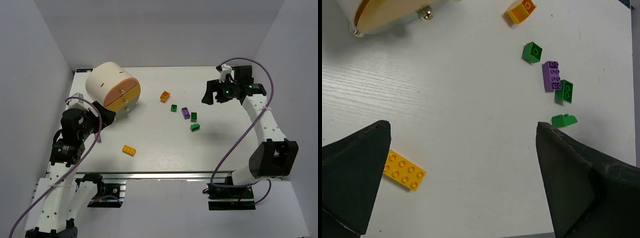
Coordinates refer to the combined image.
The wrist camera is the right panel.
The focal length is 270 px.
> What lateral offset separates the yellow brick at pixel (404,169) from the gripper's fingertips? (in m)
0.088m to the left
> Measured only along the gripper's pointing direction, how far away from the fingertips is the yellow brick at pixel (404,169)? (in m)
About 0.074m
